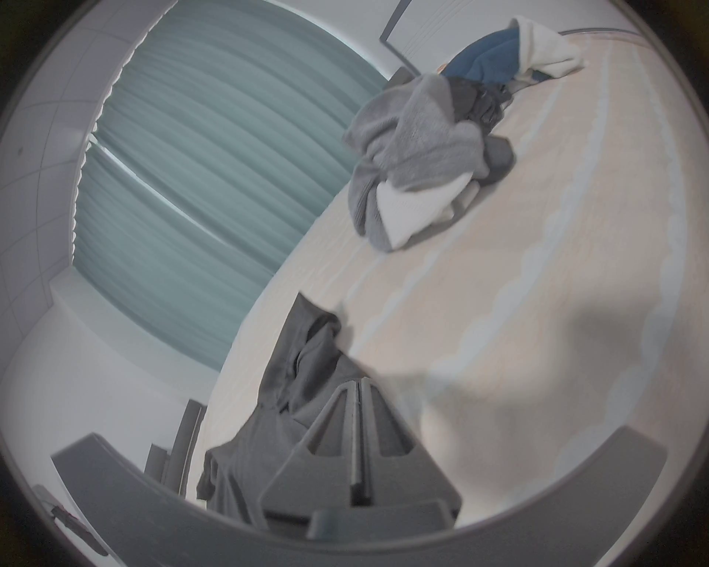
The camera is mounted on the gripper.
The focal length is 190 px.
Point (228, 275) lies at roughly 143.4 centimetres from the camera.
Point (236, 202) lies at roughly 118.2 centimetres from the camera.
Point (440, 157) lies at roughly 11.5 centimetres from the camera.
Point (479, 381) lies at roughly 7.7 centimetres from the camera.
Point (332, 173) lies at roughly 121.2 centimetres from the camera.
Point (466, 358) lies at roughly 8.9 centimetres from the camera.
Point (490, 434) is at a depth of 5.9 centimetres.
Between point (236, 202) and point (228, 275), the distance is 61.1 centimetres.
